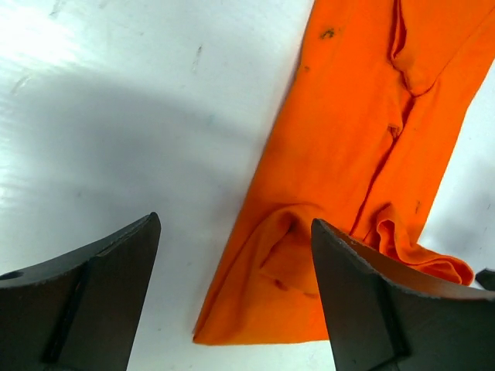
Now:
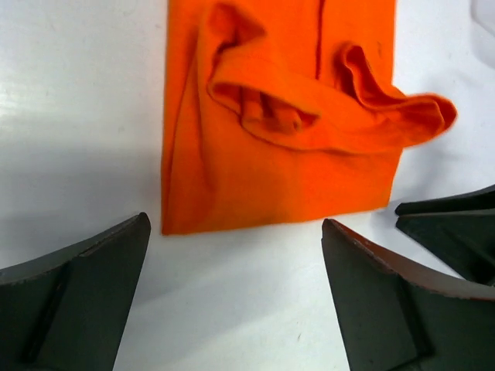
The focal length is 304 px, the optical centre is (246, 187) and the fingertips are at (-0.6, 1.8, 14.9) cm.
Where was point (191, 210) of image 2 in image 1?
[221, 332]
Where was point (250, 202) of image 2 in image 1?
[267, 328]
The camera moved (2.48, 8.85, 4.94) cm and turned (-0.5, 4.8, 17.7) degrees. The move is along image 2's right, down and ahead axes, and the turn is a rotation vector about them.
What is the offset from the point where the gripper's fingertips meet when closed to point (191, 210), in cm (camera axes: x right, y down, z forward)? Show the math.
Match in image 1: (221, 332)
Lens distortion: small
Without the rotation = (221, 332) rotated by (0.5, -4.8, -17.7) degrees = (241, 334)
Shift in y = 334 - 210 = 124 px
Pixels from centre = 334 - 187 = 147 px
Depth = (focal length × move down - pixels from centre × move ahead) / shift = (304 × 8.85 - 147 × 4.94) / 124 = (2690.4 - 726.18) / 124 = 1964.22 / 124 = 15.8 cm
Right of the camera = (x - centre x) × depth / focal length = (191 - 246) × 15.8 / 304 = -2.9 cm
Down from the camera = (y - centre y) × depth / focal length = (210 - 187) × 15.8 / 304 = 1.2 cm
From the fingertips = (right, down, depth) - fingertips = (-2.9, 1.2, 15.8) - (-0.6, 1.8, 14.9) = (-2.3, -0.6, 0.9) cm
Between the fingers? maybe
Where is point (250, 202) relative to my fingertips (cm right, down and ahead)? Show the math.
Match in image 1: (267, 328)
Lens distortion: small
Without the rotation = (267, 328) rotated by (0.5, -4.8, -17.7) degrees = (283, 315)
Shift in y = 315 - 202 = 113 px
Pixels from centre = 315 - 187 = 128 px
Depth = (focal length × move down - pixels from centre × move ahead) / shift = (304 × 8.85 - 128 × 4.94) / 113 = (2690.4 - 632.32) / 113 = 2058.08 / 113 = 18.2 cm
Right of the camera = (x - centre x) × depth / focal length = (250 - 246) × 18.2 / 304 = 0.2 cm
Down from the camera = (y - centre y) × depth / focal length = (202 - 187) × 18.2 / 304 = 0.9 cm
From the fingertips = (right, down, depth) - fingertips = (0.2, 0.9, 18.2) - (-0.6, 1.8, 14.9) = (0.8, -0.9, 3.3) cm
Between the fingers? no
